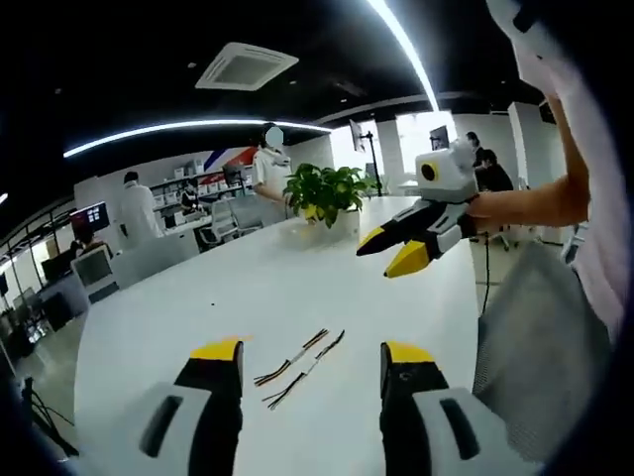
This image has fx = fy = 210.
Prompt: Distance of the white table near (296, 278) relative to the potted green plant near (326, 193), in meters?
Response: approx 0.362 m

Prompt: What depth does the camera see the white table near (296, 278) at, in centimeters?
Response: Depth: 60.2 cm.

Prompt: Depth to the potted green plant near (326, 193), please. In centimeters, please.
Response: I'd say 79.1 cm.

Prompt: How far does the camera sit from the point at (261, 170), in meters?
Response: I'd estimate 1.511 m.

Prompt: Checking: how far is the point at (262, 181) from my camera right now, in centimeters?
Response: I'd estimate 149.6 cm.

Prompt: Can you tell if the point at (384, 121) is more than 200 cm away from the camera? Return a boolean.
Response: True

